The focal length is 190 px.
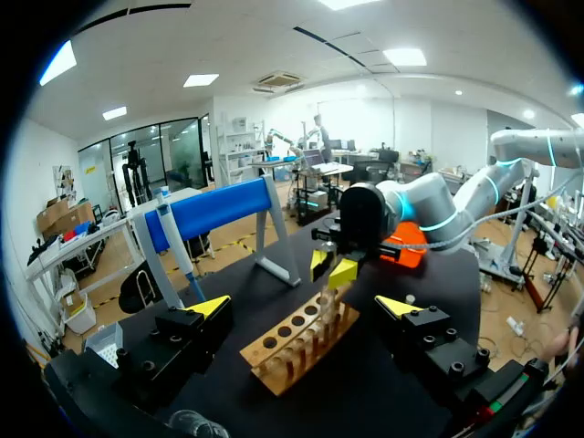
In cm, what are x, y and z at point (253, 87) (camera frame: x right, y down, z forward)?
(-113.8, -331.3, 354.7)

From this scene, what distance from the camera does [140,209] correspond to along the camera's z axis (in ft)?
4.457

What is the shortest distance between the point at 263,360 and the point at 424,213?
0.396 m

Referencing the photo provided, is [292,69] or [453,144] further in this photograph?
[453,144]

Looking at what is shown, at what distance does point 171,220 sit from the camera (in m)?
0.250

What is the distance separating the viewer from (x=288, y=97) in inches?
184.09

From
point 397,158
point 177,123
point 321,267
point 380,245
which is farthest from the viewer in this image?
point 177,123

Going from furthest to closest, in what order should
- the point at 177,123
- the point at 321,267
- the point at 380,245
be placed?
the point at 177,123 > the point at 380,245 > the point at 321,267

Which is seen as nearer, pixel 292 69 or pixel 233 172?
pixel 292 69

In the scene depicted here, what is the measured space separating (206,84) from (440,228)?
4.291 metres

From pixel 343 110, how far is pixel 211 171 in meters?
4.476

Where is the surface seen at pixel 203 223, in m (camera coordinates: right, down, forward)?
(-0.176, -0.010, 0.318)

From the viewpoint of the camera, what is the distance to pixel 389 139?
14.530ft

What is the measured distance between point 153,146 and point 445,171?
698.4 cm

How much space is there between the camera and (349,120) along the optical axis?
500.2 centimetres

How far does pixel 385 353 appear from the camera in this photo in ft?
0.943

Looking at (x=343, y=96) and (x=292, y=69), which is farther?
(x=343, y=96)

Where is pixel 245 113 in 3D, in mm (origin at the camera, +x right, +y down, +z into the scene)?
(-1469, -3025, 4301)

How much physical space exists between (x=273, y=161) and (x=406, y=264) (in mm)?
3268

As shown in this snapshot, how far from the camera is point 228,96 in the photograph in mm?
3793

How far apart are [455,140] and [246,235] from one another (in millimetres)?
5034

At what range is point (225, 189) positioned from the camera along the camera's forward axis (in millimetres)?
349

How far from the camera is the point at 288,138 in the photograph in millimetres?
2735
